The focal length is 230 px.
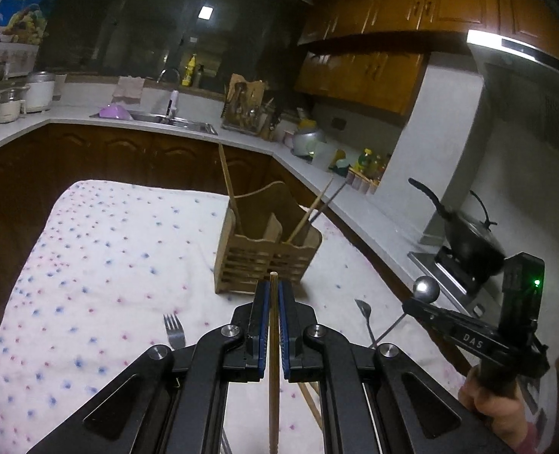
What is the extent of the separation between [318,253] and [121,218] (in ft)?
1.567

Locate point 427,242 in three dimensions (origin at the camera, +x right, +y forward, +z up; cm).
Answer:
(64.1, 87.0, -6.6)

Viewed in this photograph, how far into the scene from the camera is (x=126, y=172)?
1.119 m

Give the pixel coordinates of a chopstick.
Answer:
(273, 375)

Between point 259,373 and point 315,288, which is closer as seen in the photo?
point 259,373

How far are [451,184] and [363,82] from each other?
77.5 centimetres

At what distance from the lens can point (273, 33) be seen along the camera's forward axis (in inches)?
60.23

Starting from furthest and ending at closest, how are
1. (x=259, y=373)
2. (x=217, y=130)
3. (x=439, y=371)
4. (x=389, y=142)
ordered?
(x=217, y=130) > (x=389, y=142) > (x=439, y=371) > (x=259, y=373)

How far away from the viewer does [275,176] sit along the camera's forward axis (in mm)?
1346

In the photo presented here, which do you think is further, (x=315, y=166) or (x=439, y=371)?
(x=315, y=166)

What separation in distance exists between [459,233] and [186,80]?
186.2 centimetres

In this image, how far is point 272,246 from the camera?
346 millimetres

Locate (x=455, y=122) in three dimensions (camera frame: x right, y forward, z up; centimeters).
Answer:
(72.2, 68.9, 42.4)

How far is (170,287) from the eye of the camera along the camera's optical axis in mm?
335

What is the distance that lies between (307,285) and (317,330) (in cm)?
40.1

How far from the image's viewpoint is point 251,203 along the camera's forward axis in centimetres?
37.1

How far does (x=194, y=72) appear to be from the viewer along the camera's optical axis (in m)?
1.411

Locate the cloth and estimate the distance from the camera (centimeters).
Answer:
(103, 265), 30.4 centimeters

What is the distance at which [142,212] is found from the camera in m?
0.471
